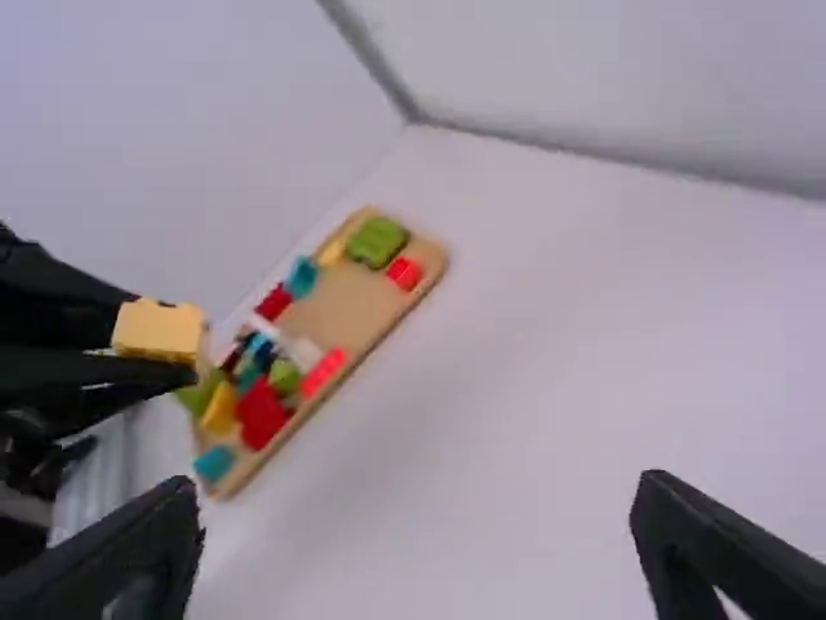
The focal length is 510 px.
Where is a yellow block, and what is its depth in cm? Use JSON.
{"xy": [220, 416], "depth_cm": 60.6}
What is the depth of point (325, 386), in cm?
53.7
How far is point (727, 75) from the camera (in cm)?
35.6
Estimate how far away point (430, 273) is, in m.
0.556
